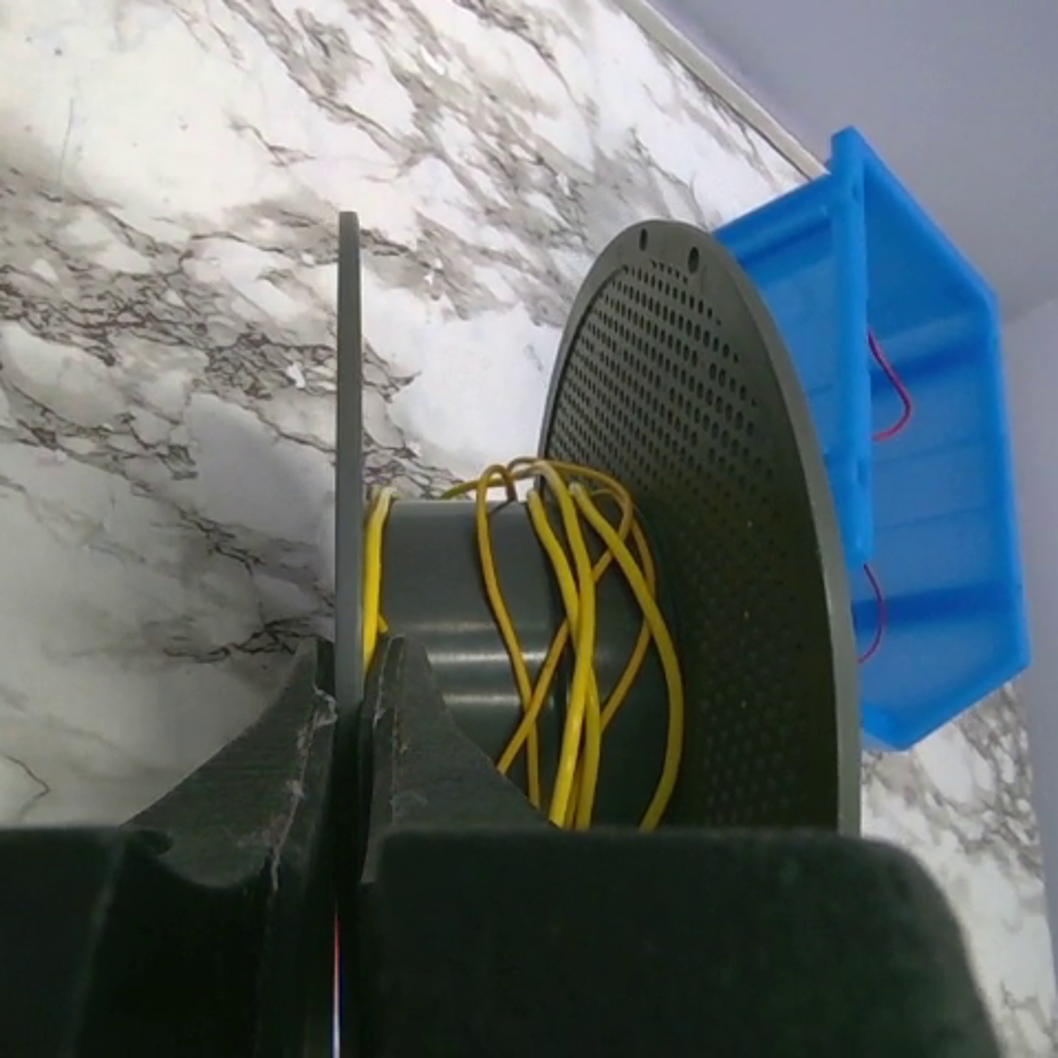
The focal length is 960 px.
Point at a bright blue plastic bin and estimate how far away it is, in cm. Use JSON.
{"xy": [843, 252], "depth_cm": 38.8}
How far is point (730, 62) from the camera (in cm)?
60.1
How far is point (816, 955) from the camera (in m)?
0.031
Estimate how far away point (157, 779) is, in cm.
27.3
